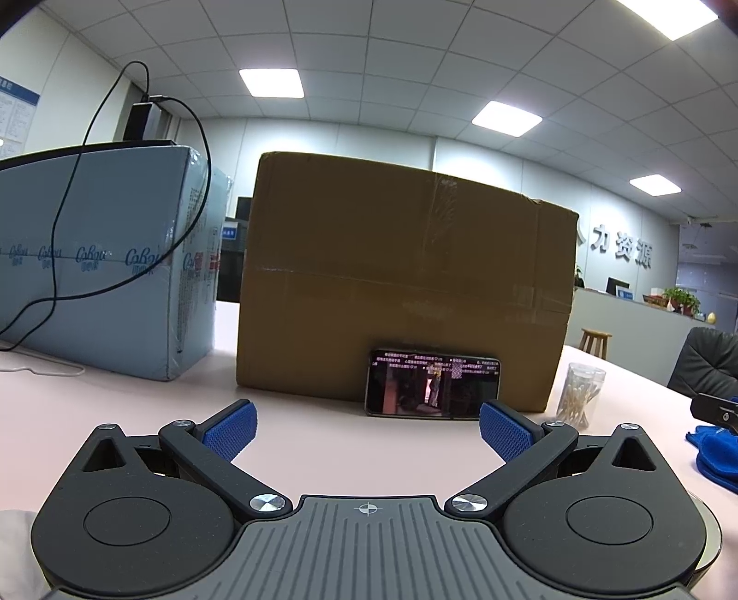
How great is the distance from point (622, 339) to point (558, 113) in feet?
7.507

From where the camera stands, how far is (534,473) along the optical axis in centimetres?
7.1

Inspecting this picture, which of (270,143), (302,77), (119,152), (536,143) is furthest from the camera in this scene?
(270,143)

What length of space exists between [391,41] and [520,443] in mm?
2932

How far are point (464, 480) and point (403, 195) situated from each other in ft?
0.996

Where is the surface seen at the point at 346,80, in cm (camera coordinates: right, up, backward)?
(-23.4, 232.3, -275.3)

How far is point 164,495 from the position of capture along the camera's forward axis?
58mm

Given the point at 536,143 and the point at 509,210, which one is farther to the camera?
the point at 536,143

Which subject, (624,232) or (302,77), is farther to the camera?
(624,232)

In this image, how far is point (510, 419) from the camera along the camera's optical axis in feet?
0.369

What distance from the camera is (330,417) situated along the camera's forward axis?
1.187 feet

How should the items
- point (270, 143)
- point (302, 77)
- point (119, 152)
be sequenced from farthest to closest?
point (270, 143) → point (302, 77) → point (119, 152)

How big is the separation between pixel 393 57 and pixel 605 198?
12.703ft

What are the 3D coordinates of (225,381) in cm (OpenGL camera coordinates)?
(-18.4, -7.9, -40.7)

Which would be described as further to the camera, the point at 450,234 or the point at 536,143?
the point at 536,143

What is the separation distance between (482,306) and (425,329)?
0.247ft

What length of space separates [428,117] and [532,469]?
4.120 m

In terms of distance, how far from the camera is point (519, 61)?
1.933 metres

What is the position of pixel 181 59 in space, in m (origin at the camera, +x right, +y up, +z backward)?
(-1.796, 2.463, -2.189)

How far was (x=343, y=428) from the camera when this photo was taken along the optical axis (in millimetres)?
339

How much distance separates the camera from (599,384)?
0.385 metres

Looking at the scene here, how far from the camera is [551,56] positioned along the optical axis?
1731 millimetres

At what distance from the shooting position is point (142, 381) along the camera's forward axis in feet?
1.147
